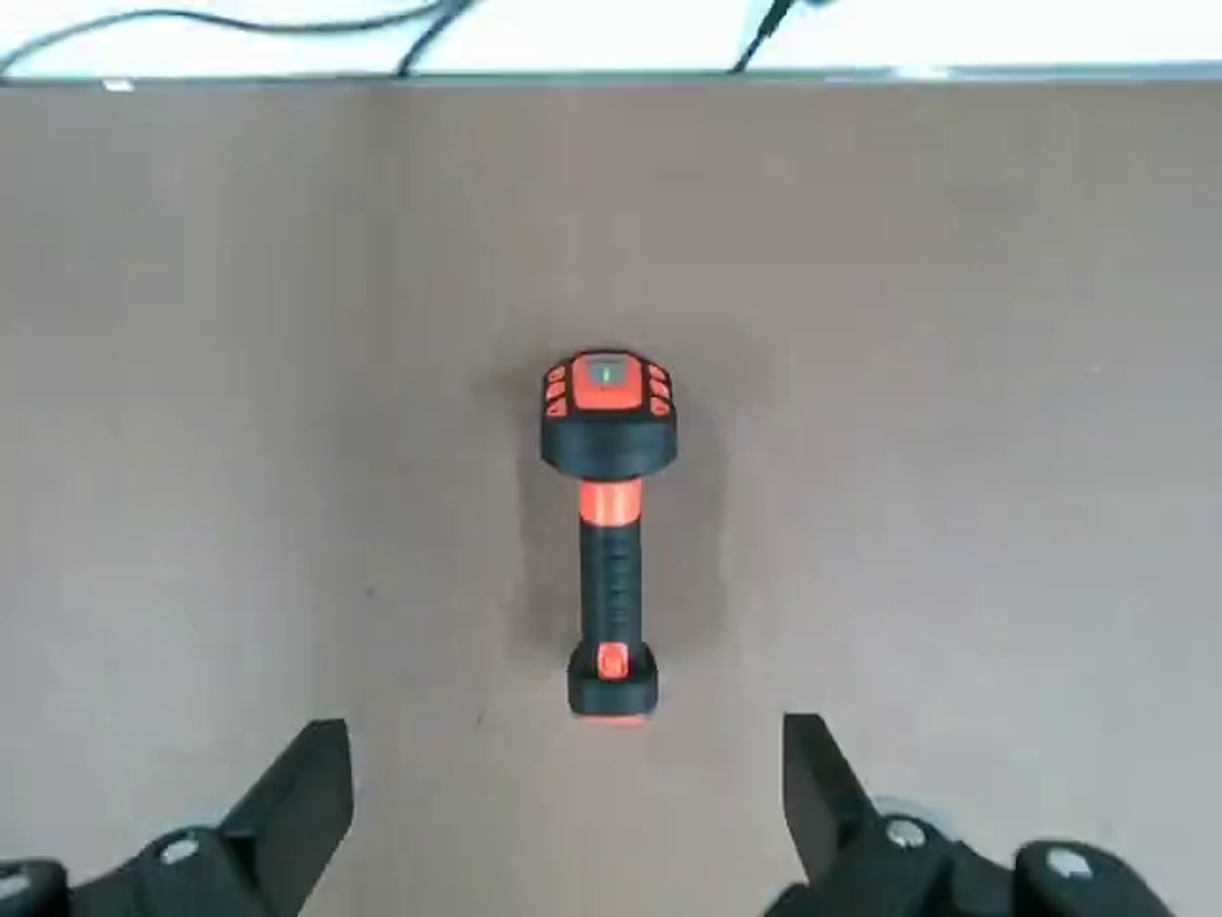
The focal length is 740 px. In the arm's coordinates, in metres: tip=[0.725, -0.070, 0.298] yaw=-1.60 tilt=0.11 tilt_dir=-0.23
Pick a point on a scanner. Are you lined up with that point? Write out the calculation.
Scanner: pixel (608, 526)
Going straight down, the gripper lands at: (589, 564)
Offset right in the image ≈ 0.009 m
Offset up in the image ≈ 0.020 m
Image right, in the arm's axes = (cos(yaw), sin(yaw)) = (cos(-1.60), sin(-1.60)) = (-0.029, -1.000)
Image up, in the arm's axes = (-sin(yaw), cos(yaw)) = (1.000, -0.029)
Move = offset right × image right + offset up × image up = 0.009 × (-0.029, -1.000) + 0.020 × (1.000, -0.029) = (0.020, -0.010) m
New position = tip + move = (0.725, -0.070) + (0.020, -0.010) = (0.745, -0.080) m
Distance to move = √(0.020² + (-0.010)²) = 0.022 m
Lined up (within 0.02 m)? 0.022 ≥ 0.02, so no
